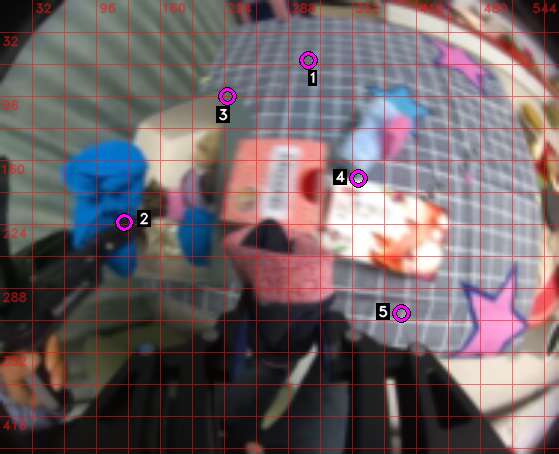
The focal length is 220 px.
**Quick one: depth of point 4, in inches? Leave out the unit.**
11.7

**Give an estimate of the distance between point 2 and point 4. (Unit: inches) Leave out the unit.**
11.8

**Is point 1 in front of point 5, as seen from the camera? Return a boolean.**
False

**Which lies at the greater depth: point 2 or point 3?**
point 3

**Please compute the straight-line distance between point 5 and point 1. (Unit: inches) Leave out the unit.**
19.7

